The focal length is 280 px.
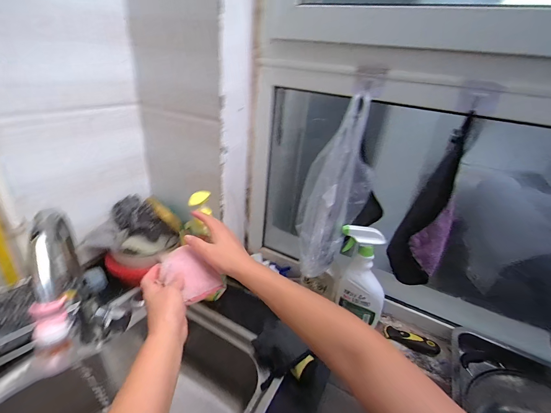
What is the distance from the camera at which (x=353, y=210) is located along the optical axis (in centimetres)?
57.6

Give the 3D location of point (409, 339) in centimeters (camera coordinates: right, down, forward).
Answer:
(29.1, 28.9, 60.8)

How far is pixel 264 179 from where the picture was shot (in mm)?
715

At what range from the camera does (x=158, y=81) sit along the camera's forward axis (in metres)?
0.607

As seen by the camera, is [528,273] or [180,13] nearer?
[180,13]

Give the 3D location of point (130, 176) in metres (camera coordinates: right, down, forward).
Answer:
(-0.363, -0.074, 0.697)

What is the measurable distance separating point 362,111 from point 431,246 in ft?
0.953

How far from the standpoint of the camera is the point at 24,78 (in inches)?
19.52

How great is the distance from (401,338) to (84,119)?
0.827m

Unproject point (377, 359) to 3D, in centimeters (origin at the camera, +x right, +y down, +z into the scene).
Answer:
(12.2, 18.2, 33.2)

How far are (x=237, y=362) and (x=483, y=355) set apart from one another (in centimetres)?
50.5

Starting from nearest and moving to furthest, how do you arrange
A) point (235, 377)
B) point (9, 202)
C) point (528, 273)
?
point (9, 202) < point (235, 377) < point (528, 273)

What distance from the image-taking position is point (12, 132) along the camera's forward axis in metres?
0.499

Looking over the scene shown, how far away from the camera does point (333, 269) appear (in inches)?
24.39

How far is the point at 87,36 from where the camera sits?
544mm

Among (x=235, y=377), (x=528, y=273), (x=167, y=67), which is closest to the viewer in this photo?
(x=167, y=67)

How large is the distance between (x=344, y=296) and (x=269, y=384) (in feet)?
0.775

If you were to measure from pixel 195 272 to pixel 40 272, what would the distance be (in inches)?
7.85

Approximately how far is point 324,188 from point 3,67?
1.955ft

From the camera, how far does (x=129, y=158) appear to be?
684 millimetres

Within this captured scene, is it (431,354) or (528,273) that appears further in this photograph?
(528,273)

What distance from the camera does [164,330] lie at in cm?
34.4
